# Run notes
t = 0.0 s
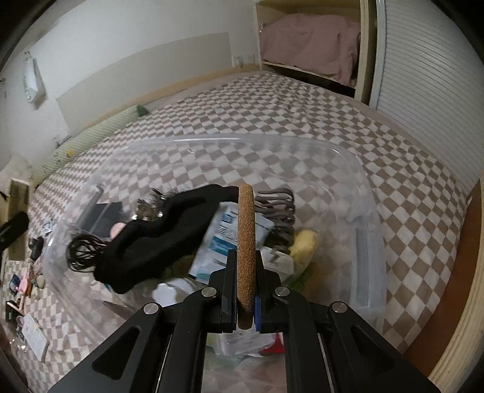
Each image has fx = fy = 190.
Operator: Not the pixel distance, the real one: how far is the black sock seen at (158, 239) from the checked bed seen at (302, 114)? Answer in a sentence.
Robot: The actual distance between the black sock seen at (158, 239) and the checked bed seen at (302, 114) is close to 66.3 centimetres.
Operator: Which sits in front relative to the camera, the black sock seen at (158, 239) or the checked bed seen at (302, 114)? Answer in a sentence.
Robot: For the black sock seen at (158, 239) versus the checked bed seen at (302, 114), closer to the camera is the black sock.
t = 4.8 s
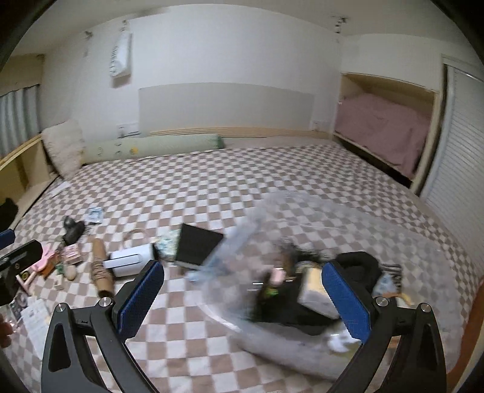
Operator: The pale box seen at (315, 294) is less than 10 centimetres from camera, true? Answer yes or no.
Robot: no
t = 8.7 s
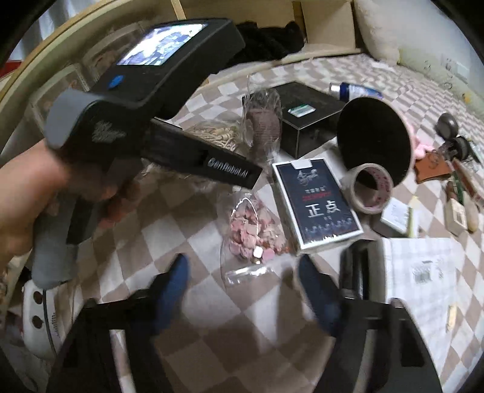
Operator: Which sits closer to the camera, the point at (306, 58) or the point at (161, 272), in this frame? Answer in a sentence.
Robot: From the camera's viewpoint, the closer of the point at (306, 58) and the point at (161, 272) is the point at (161, 272).
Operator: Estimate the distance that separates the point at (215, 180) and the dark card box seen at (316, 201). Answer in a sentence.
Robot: The real-world distance between the point at (215, 180) and the dark card box seen at (316, 201) is approximately 8.9 centimetres.
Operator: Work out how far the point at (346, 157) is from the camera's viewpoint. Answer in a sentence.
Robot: Judging by eye, the point at (346, 157) is 18.2 centimetres from the camera.
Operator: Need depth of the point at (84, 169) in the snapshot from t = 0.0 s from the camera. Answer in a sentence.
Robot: The point at (84, 169) in the snapshot from t = 0.0 s appears at a camera distance of 63.8 centimetres.
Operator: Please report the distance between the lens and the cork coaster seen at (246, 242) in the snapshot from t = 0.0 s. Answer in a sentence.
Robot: The cork coaster seen at (246, 242) in the snapshot from t = 0.0 s sits 8.5 centimetres from the camera.
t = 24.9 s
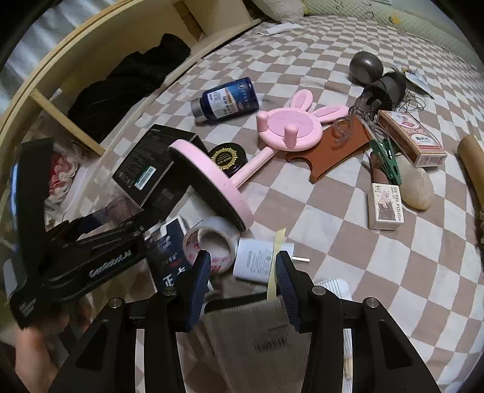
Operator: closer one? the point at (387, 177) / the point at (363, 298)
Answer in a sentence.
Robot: Of the point at (387, 177) and the point at (363, 298), the camera is closer to the point at (363, 298).
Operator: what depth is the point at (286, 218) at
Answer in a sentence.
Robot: The point at (286, 218) sits 17.3 centimetres from the camera.
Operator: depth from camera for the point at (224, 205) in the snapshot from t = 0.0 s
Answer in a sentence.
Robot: The camera is separated from the point at (224, 205) in the snapshot from t = 0.0 s by 20.5 centimetres.
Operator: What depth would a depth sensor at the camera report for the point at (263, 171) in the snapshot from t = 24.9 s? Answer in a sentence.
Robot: The point at (263, 171) in the snapshot from t = 24.9 s lies at roughly 19.7 centimetres from the camera.
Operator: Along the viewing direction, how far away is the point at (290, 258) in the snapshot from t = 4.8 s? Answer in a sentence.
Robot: The depth at the point at (290, 258) in the snapshot from t = 4.8 s is 34.9 centimetres.
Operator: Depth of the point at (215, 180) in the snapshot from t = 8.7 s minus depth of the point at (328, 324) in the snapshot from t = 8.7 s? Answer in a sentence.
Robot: The point at (215, 180) in the snapshot from t = 8.7 s is more remote from the camera than the point at (328, 324) in the snapshot from t = 8.7 s by 4.6 centimetres.
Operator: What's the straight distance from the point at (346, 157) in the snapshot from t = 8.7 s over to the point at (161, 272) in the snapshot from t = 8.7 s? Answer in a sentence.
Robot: The straight-line distance between the point at (346, 157) in the snapshot from t = 8.7 s and the point at (161, 272) in the snapshot from t = 8.7 s is 22.2 centimetres.
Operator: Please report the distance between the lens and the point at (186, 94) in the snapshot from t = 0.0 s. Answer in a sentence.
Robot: Measured from the camera, the point at (186, 94) in the snapshot from t = 0.0 s is 93.1 centimetres away.
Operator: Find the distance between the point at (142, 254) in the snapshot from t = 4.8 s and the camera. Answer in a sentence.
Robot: The z-distance from the camera to the point at (142, 254) in the snapshot from t = 4.8 s is 36.7 centimetres.
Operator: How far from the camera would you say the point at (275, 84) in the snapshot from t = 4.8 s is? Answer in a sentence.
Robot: The distance from the camera to the point at (275, 84) in the snapshot from t = 4.8 s is 99.8 centimetres.
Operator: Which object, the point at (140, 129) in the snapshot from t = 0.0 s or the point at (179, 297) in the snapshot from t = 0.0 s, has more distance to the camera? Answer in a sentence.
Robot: Comparing the point at (140, 129) in the snapshot from t = 0.0 s with the point at (179, 297) in the snapshot from t = 0.0 s, the object at greater depth is the point at (140, 129) in the snapshot from t = 0.0 s.
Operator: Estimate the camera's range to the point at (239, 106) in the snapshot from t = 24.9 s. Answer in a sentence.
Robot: The distance from the camera to the point at (239, 106) in the snapshot from t = 24.9 s is 22.2 centimetres.
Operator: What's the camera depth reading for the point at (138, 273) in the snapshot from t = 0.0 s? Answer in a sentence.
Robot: In camera coordinates, the point at (138, 273) in the snapshot from t = 0.0 s has a depth of 17.4 centimetres.
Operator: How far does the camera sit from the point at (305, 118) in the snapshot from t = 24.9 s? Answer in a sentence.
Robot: From the lens, the point at (305, 118) in the snapshot from t = 24.9 s is about 18.7 centimetres away.
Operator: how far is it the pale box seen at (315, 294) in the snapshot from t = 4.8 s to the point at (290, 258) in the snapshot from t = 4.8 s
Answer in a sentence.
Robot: The vector from the pale box seen at (315, 294) in the snapshot from t = 4.8 s to the point at (290, 258) in the snapshot from t = 4.8 s has a length of 17.5 centimetres.
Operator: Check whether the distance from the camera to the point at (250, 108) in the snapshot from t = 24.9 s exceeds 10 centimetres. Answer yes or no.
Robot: yes
